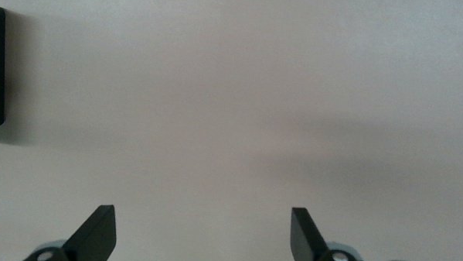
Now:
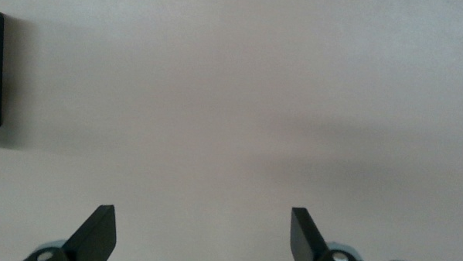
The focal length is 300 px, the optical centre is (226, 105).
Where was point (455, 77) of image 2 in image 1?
[458, 73]
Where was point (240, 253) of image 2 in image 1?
[241, 248]
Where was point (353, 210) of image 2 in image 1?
[354, 206]
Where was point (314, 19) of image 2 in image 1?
[316, 14]
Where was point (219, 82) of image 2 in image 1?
[219, 78]
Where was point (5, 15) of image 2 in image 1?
[6, 10]
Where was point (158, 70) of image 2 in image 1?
[159, 66]
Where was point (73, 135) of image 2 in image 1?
[75, 130]
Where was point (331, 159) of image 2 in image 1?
[332, 155]
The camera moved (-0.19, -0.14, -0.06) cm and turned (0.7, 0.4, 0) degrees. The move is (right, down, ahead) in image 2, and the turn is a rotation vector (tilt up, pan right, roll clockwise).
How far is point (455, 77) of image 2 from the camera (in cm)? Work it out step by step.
Match in image 1: (458, 73)
Lens distortion: small
Without the rotation = (458, 73) rotated by (-0.7, -0.4, 0) degrees = (454, 77)
Parallax in x = 454 - 455 = -1 px, too small to triangulate
Estimated depth: about 54.4 cm
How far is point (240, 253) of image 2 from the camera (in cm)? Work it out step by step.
Match in image 1: (241, 248)
Lens distortion: small
Without the rotation = (241, 248) rotated by (-0.7, -0.4, 0) degrees = (239, 252)
Parallax in x = 239 - 240 = -1 px, too small to triangulate
Estimated depth: about 62.6 cm
